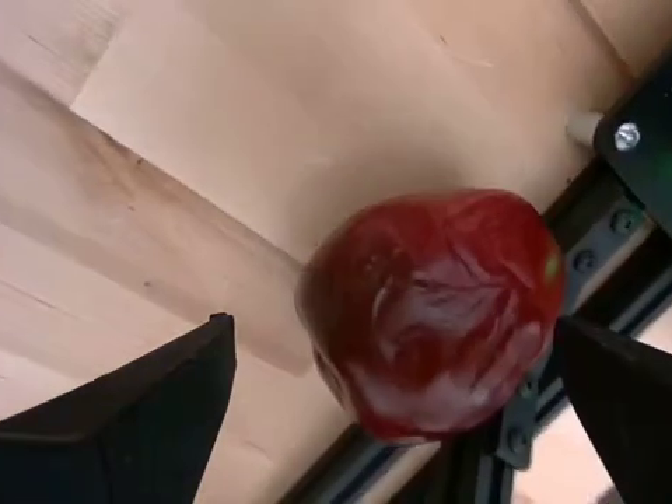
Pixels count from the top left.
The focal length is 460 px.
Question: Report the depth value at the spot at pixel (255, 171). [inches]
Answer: 6.2 in

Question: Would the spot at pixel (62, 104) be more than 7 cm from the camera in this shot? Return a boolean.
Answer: True

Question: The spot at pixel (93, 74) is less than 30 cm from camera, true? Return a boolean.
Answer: True

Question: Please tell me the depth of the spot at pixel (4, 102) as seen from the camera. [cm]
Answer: 13.8 cm

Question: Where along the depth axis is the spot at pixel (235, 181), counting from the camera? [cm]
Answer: 15.7 cm

